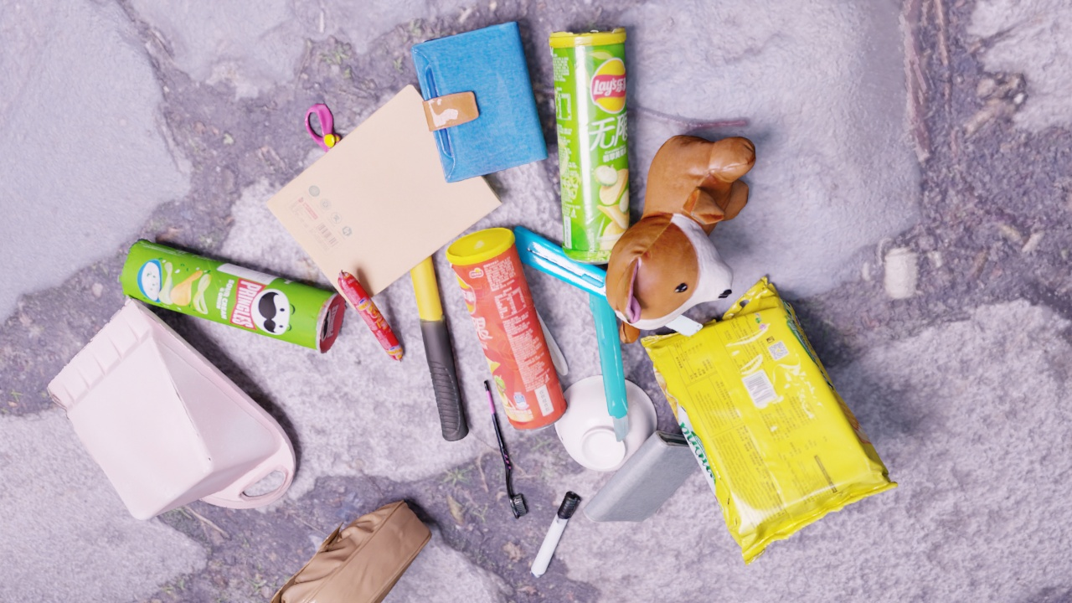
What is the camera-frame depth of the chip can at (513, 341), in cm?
81.3
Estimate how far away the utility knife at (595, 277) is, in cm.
79.4
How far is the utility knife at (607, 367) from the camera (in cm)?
82.2
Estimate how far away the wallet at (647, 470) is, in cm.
86.3
